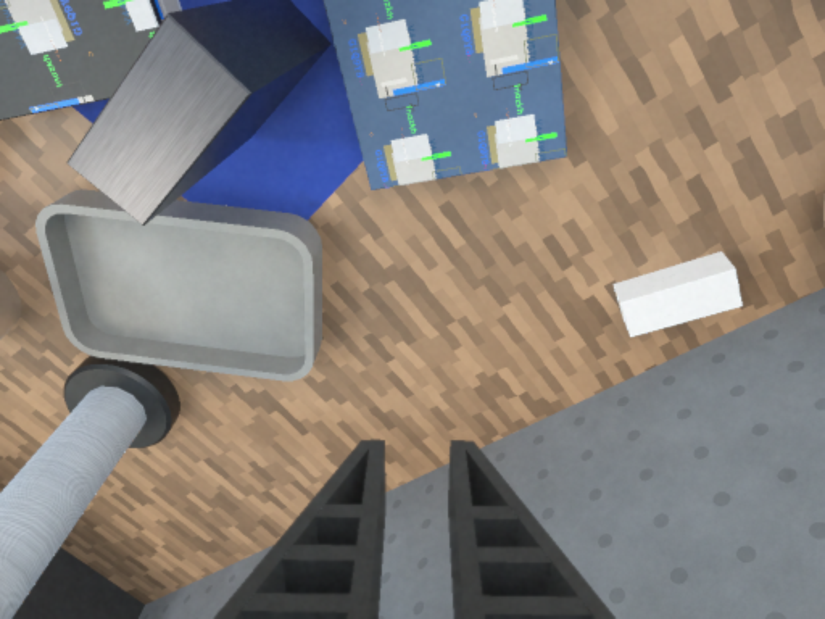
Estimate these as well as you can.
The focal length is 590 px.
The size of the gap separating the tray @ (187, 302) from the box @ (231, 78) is 5 centimeters.
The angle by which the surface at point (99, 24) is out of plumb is 90 deg.
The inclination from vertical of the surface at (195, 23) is 0 deg.
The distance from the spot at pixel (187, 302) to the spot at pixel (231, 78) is 25 centimeters.
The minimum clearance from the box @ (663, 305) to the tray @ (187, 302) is 20 centimeters.
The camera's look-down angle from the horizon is 58 deg.
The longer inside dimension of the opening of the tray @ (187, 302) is 17 centimeters.
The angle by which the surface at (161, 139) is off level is 0 deg.
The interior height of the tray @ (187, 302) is 2 centimeters.
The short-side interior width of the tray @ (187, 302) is 11 centimeters.
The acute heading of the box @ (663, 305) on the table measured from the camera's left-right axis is 23 deg.
